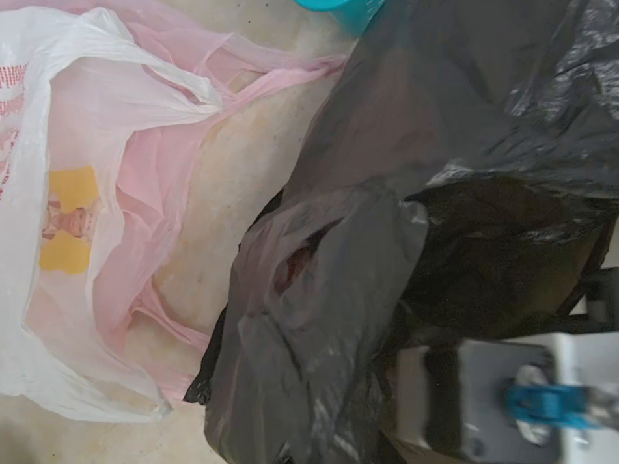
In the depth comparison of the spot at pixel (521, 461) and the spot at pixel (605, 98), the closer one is the spot at pixel (521, 461).
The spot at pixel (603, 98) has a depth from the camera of 17.3cm.
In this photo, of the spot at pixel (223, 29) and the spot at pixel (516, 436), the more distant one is the spot at pixel (223, 29).
